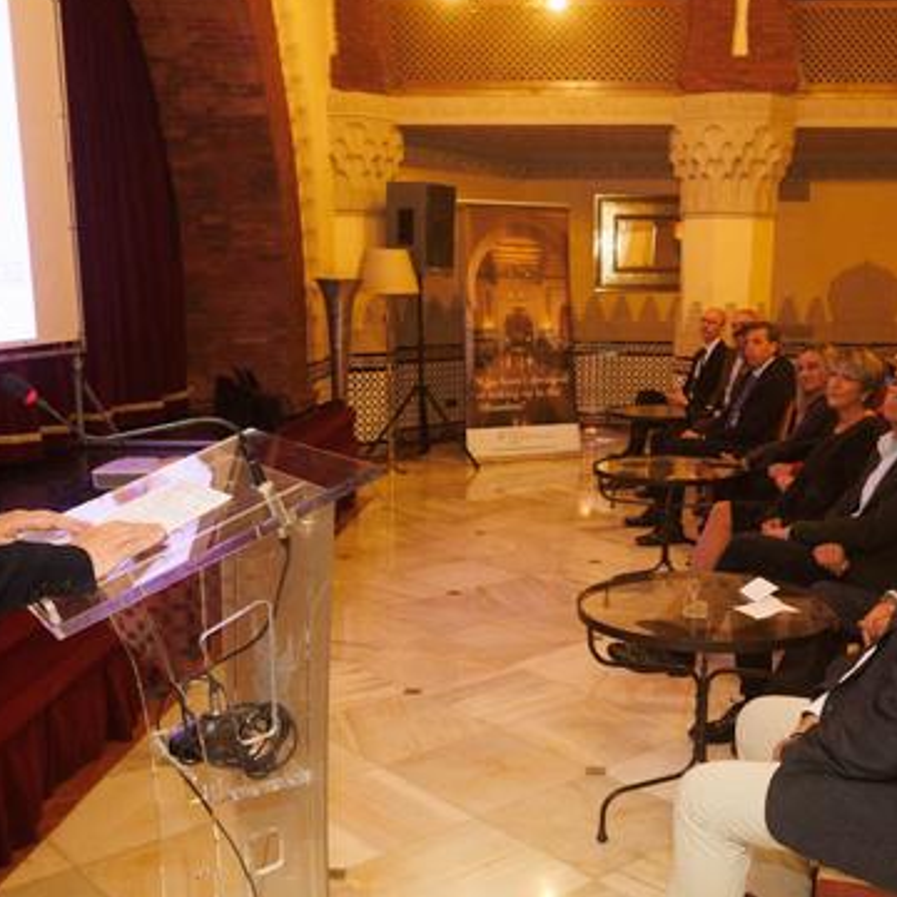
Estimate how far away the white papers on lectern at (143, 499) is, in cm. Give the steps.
Edges: (76, 521), (203, 461)
True size: about 20.9 cm
Size in pixels = sqrt((203 - 76)^2 + (521 - 461)^2) = 140 px
Focal length: about 1170 px
Depth = focal length * true size / size in pixels = 1170 * 20.9 / 140 = 174.7 cm
